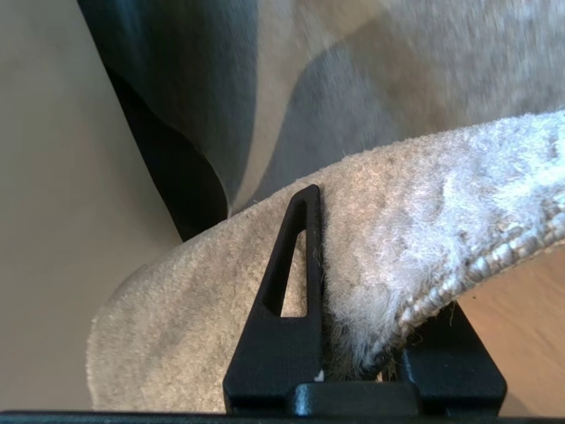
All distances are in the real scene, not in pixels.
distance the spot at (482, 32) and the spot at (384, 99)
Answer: 7.6 centimetres.
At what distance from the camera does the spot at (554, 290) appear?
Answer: 25.0 centimetres.
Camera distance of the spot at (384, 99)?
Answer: 24.8 centimetres.
